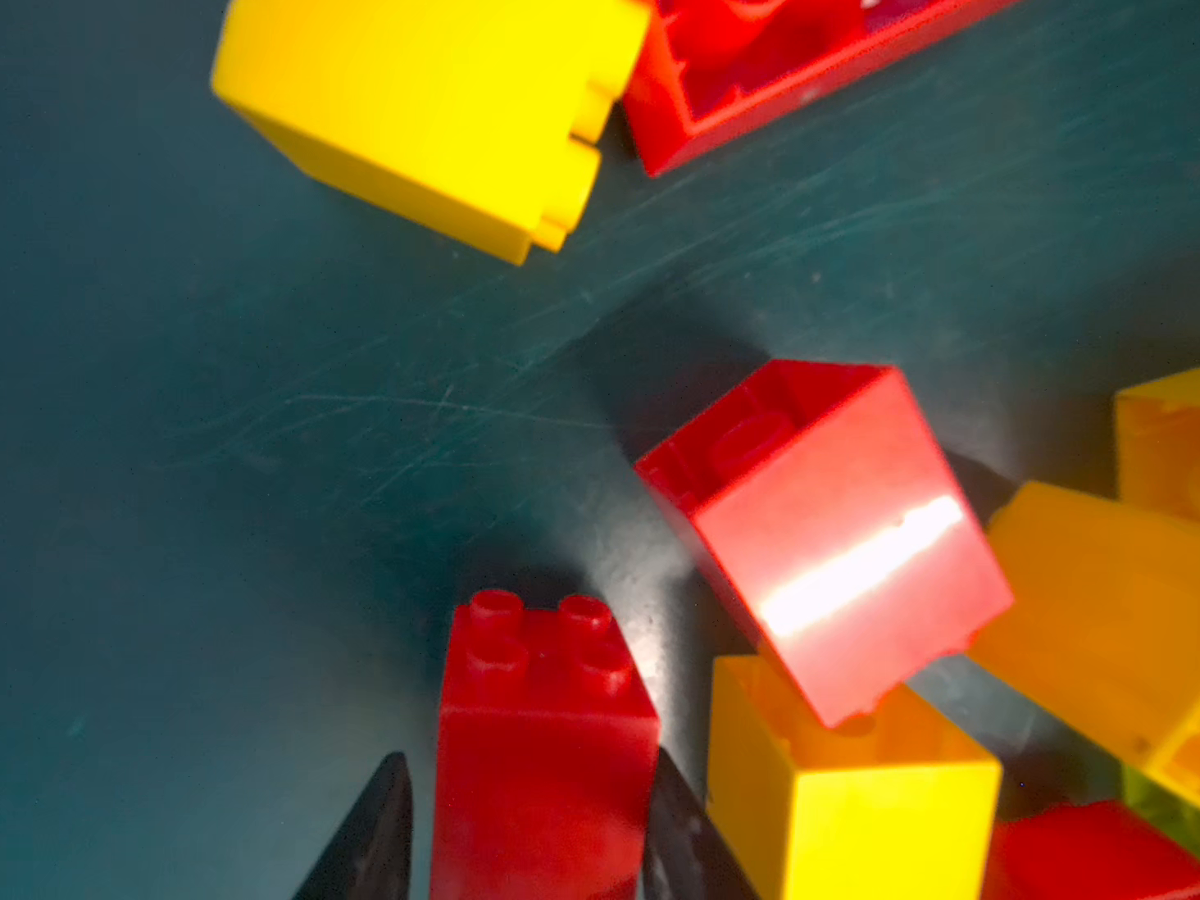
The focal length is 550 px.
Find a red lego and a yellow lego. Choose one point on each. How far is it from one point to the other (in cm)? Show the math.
Red lego: pixel (550, 730), depth ≈ 7.7 cm
Yellow lego: pixel (429, 47), depth ≈ 6.2 cm
Difference in the image plane ≈ 8.0 cm
Depth difference = 7.7 − 6.2 = 1.5 cm
Total distance = √(difference in the image plane² + depth difference²) = √(8.0² + 1.5²) = 8.1 cm
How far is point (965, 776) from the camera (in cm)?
8.5
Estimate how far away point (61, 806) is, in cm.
11.3
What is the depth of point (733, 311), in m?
0.10
